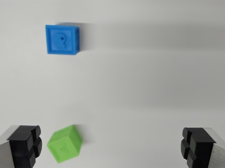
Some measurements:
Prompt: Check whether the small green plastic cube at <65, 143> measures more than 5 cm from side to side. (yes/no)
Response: Yes

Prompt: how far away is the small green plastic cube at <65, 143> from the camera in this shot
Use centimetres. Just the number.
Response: 39.9

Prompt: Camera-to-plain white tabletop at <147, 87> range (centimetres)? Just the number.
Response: 42.2

